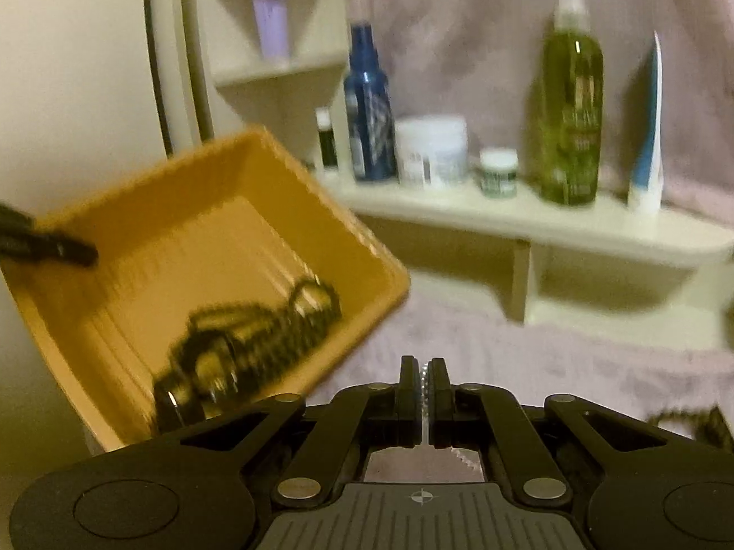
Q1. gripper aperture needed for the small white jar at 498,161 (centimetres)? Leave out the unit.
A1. 3

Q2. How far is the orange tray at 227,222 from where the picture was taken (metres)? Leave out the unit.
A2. 0.36

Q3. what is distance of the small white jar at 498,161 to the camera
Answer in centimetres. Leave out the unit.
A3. 33

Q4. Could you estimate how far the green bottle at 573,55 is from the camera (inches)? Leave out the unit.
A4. 10

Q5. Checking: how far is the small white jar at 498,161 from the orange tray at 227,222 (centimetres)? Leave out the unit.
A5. 25

